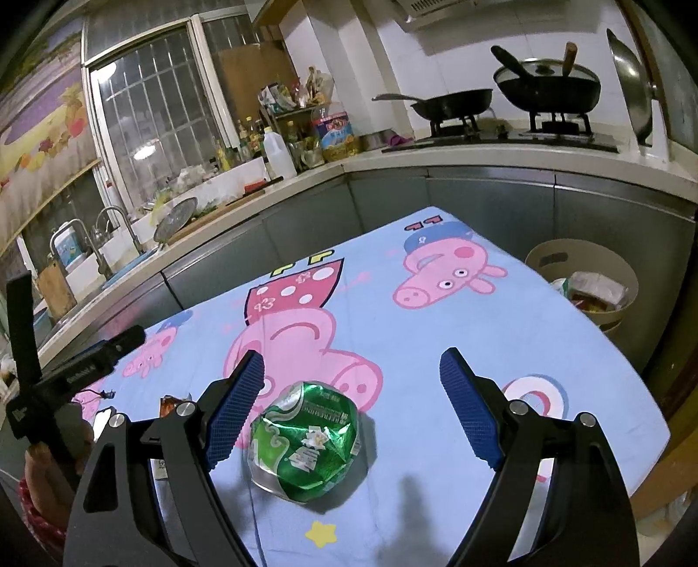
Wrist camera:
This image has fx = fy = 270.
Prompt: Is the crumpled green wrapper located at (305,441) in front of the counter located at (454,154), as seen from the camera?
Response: yes

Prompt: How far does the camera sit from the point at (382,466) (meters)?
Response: 0.189 meters

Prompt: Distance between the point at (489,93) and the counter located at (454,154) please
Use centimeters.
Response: 35.9 centimeters

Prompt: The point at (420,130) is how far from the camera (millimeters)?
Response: 1167 millimeters

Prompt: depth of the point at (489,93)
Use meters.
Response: 0.620 meters

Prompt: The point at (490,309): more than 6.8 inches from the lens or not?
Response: yes

